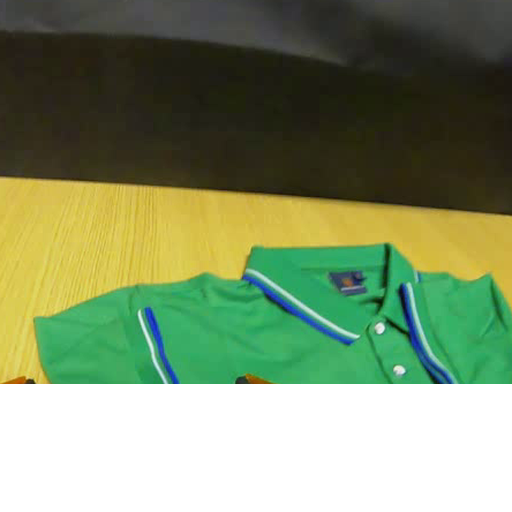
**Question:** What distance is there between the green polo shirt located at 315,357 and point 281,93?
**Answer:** 258 mm

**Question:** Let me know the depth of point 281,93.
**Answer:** 343 mm

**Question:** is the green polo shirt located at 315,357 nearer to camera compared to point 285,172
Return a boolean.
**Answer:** true

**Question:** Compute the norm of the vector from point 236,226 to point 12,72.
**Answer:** 275 mm

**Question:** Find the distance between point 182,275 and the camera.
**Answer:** 290 mm

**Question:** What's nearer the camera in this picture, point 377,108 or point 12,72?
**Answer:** point 12,72

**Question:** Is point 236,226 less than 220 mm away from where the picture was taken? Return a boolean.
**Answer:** false

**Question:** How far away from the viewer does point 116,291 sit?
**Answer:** 243 mm

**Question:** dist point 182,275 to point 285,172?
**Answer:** 178 mm

